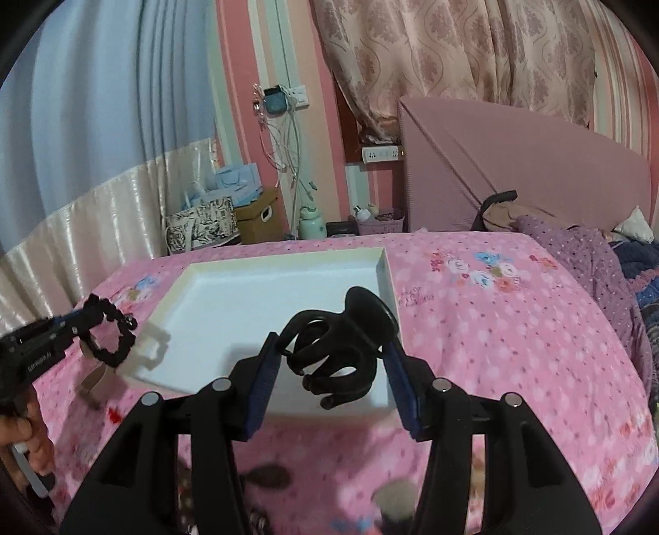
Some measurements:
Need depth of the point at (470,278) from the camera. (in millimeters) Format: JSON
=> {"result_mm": 307}
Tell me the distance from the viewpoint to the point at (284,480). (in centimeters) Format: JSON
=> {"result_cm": 15}
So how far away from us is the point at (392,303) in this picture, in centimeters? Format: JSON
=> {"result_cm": 27}
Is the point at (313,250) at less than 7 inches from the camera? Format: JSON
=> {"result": false}
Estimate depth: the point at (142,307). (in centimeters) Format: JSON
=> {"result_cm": 37}
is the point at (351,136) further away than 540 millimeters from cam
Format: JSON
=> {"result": true}
